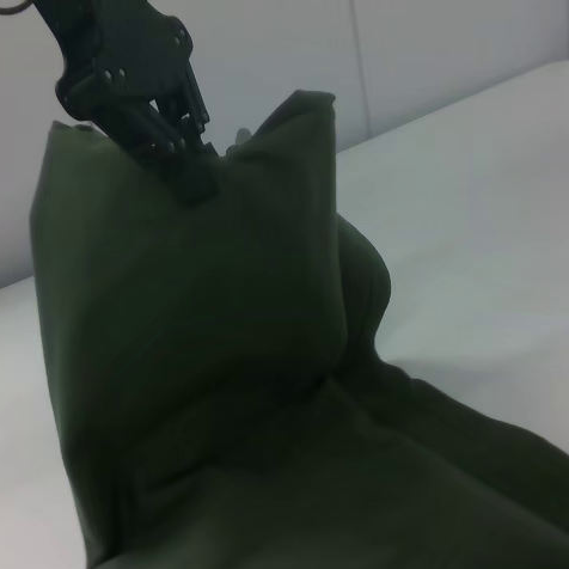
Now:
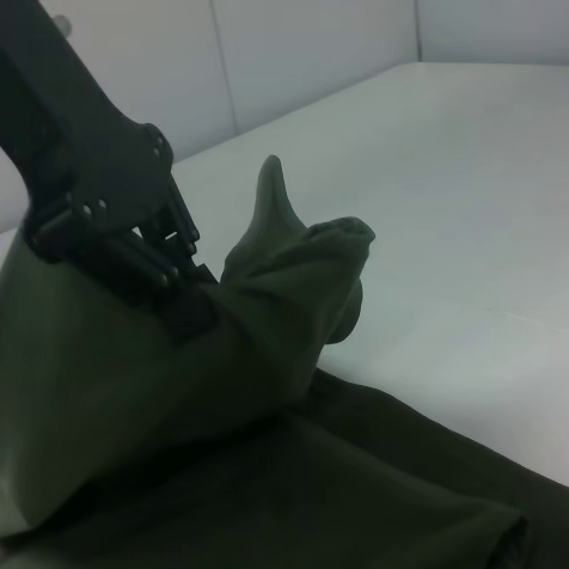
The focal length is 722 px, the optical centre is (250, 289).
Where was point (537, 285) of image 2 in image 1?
out of view
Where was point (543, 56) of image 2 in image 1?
out of view
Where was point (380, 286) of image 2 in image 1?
[539, 312]
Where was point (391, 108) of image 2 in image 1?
[540, 110]
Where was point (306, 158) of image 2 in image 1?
[446, 163]
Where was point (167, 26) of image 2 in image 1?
[304, 24]
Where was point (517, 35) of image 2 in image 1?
out of view
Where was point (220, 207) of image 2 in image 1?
[352, 214]
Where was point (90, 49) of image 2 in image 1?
[225, 49]
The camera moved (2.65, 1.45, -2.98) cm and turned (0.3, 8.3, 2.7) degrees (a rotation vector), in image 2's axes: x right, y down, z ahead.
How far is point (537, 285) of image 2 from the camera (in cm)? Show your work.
Match in image 1: out of view, so can't triangulate
Estimated depth ≈ 54.3 cm
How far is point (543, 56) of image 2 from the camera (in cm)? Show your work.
Match in image 1: out of view, so can't triangulate
Estimated depth ≈ 106.3 cm
